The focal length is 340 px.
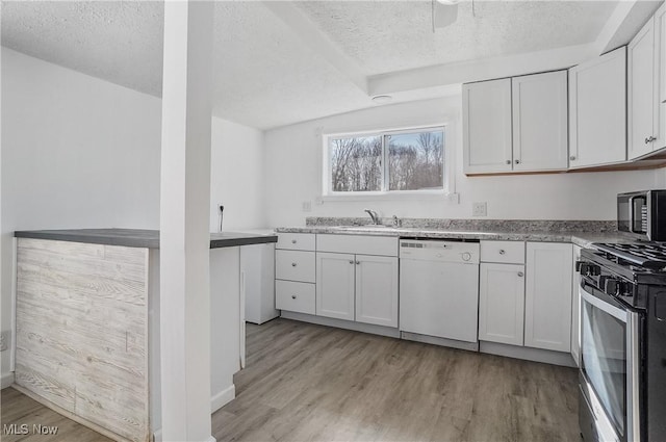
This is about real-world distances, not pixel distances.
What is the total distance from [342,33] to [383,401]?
2421 mm

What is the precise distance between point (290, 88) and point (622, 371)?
2.87 m

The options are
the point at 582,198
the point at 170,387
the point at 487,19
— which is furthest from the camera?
the point at 582,198

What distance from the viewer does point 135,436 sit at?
5.07ft

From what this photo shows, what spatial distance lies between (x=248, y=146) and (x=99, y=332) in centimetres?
276

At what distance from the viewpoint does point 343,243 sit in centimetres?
313

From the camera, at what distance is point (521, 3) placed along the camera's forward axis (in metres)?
2.07

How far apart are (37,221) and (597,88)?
384cm

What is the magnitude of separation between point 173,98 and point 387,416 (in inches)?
71.5

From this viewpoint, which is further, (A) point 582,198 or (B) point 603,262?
(A) point 582,198

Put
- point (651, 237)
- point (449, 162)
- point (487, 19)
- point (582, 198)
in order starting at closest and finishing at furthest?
1. point (651, 237)
2. point (487, 19)
3. point (582, 198)
4. point (449, 162)

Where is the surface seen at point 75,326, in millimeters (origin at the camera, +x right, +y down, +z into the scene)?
(-1336, 545, 1782)

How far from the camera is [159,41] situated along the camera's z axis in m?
2.12

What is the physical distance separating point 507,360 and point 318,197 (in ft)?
7.90

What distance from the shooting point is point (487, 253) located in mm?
2564

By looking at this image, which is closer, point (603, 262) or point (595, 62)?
point (603, 262)

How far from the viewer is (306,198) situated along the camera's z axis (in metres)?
4.04

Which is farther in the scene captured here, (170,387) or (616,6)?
(616,6)

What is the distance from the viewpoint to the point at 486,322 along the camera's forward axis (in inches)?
102

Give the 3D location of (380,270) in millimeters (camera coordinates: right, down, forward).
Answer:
(409, 431, 2967)

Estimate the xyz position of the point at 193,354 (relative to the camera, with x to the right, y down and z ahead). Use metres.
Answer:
(-0.54, 0.51, 1.33)

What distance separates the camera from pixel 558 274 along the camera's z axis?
2.35 metres

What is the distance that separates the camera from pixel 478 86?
111 inches
